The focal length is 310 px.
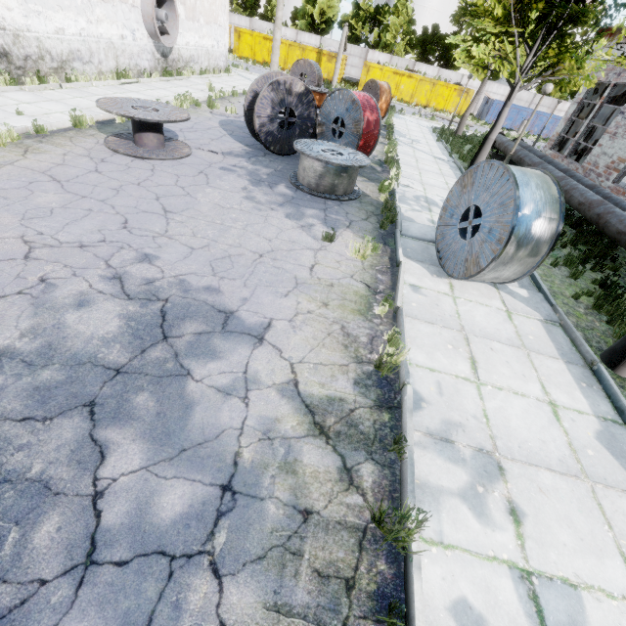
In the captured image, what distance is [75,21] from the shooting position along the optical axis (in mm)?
11430

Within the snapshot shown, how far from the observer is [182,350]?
358 centimetres

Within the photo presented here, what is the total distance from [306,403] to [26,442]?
7.96 ft

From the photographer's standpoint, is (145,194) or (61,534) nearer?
(61,534)

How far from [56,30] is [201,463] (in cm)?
1589

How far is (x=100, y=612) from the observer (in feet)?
6.42

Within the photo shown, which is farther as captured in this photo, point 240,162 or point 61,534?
point 240,162

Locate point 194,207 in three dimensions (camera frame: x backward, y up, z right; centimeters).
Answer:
(-625, 210, -237)

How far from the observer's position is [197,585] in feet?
7.01

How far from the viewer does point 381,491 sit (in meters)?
2.85

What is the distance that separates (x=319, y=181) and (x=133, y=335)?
6.13m

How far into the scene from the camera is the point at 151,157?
25.1ft

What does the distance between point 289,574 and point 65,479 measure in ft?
6.12

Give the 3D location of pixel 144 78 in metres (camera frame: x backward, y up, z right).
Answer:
(-14.53, 10.88, -7.83)

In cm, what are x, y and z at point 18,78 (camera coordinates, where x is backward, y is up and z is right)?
(-1014, 759, -955)

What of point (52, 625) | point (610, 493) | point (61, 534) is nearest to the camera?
point (52, 625)

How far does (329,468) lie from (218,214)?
17.0 feet

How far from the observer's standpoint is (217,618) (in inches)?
80.3

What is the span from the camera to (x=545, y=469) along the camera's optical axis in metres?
3.37

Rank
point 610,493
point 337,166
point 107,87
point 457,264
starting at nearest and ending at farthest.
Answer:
1. point 610,493
2. point 457,264
3. point 337,166
4. point 107,87

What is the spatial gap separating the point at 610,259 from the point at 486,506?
31.4ft

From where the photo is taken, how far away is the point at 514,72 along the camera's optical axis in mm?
39406

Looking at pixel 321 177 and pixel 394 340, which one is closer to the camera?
pixel 394 340
